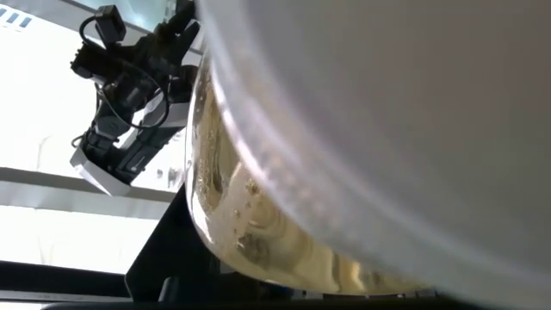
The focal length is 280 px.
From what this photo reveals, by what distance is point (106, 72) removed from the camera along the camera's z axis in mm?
514
